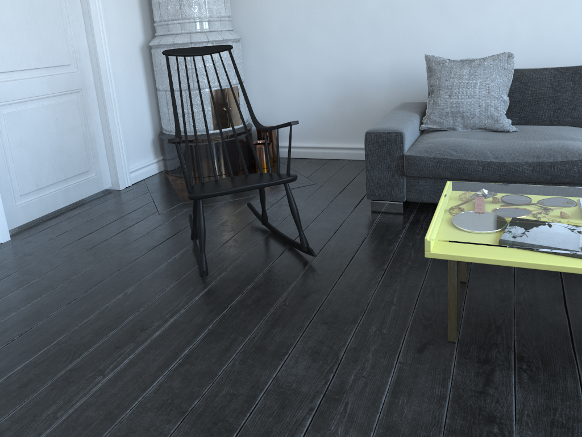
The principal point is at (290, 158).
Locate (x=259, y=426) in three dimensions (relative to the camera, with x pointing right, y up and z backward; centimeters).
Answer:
(-9, -74, -138)

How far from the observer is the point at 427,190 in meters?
2.73

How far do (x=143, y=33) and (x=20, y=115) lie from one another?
4.11 ft

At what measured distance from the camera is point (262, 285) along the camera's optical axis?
2152 millimetres

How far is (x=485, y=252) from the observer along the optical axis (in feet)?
4.97

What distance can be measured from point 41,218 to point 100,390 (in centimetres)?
198

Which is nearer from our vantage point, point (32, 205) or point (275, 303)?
point (275, 303)

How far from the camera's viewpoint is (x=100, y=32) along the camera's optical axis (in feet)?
11.5

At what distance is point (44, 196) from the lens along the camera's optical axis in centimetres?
321

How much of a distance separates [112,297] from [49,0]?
2065 mm

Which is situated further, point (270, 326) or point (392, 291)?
point (392, 291)

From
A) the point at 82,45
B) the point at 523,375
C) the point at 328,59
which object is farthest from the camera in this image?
the point at 328,59

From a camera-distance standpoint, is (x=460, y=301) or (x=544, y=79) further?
(x=544, y=79)

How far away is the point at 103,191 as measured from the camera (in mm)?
3734

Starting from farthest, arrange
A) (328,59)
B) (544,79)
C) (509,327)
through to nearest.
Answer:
(328,59), (544,79), (509,327)

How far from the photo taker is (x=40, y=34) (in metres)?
3.15

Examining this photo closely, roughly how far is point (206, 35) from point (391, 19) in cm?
137

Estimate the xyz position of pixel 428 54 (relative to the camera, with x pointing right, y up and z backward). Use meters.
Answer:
(0.88, 0.67, -3.21)

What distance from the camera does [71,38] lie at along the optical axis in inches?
133

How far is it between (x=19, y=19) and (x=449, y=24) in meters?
2.81

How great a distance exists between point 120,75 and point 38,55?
2.19 ft

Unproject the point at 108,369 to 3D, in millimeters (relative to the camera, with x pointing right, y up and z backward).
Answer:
(-612, -704, -1677)

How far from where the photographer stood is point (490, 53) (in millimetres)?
3485
